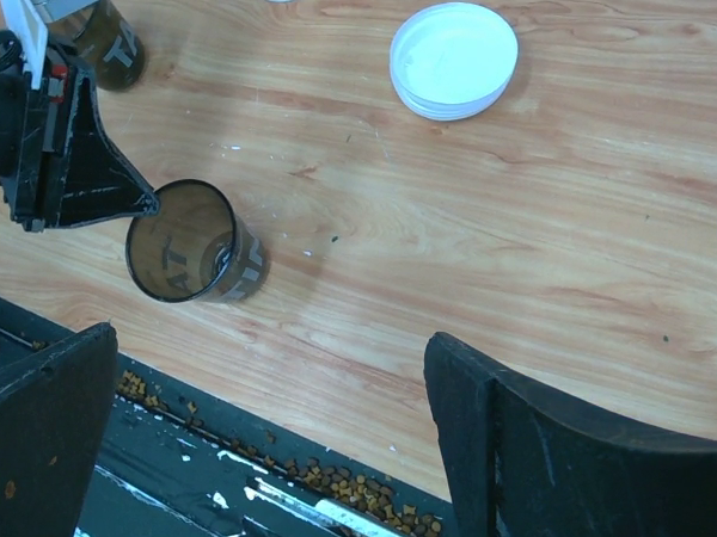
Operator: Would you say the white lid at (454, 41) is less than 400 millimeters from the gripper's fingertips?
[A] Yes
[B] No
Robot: [A]
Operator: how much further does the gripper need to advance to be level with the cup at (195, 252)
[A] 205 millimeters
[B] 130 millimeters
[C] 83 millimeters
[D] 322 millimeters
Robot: [A]
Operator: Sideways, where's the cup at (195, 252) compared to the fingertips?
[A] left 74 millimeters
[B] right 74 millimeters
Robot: [A]
